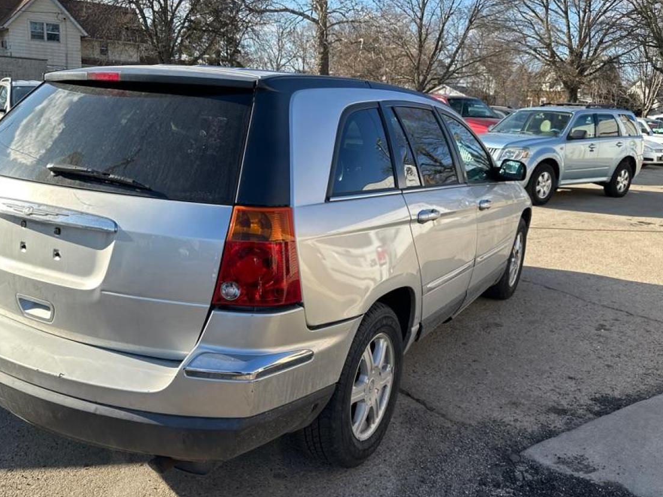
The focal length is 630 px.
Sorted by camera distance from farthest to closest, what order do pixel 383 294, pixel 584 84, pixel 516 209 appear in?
pixel 584 84, pixel 516 209, pixel 383 294

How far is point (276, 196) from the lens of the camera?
2317mm

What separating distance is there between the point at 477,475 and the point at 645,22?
3959 cm

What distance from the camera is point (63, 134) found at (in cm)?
264

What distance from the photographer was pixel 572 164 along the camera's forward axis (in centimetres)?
1259

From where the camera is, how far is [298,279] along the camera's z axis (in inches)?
92.7

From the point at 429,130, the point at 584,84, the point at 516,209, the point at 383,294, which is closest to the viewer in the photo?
the point at 383,294

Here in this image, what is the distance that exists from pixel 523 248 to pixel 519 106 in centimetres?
4896

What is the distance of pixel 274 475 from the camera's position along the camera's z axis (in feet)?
9.73

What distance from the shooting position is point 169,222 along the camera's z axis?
7.30 ft

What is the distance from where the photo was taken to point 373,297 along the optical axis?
2.82 metres

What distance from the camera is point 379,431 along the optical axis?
10.4 feet

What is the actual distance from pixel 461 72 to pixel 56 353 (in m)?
35.7

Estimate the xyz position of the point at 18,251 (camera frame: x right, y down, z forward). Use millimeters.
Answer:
(-1257, 12, 2495)

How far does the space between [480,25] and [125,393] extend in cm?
3606

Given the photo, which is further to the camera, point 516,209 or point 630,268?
point 630,268

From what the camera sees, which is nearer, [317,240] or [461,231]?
[317,240]

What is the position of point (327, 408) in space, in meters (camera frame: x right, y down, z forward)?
(-0.02, 0.70, 2.75)

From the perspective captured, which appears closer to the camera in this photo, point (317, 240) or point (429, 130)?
point (317, 240)

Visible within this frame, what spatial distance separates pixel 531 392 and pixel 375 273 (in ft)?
5.89

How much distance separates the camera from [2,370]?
8.05 ft

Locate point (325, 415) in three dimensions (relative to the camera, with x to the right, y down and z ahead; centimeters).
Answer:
(-3, 73, 275)

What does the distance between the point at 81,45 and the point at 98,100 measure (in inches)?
1823
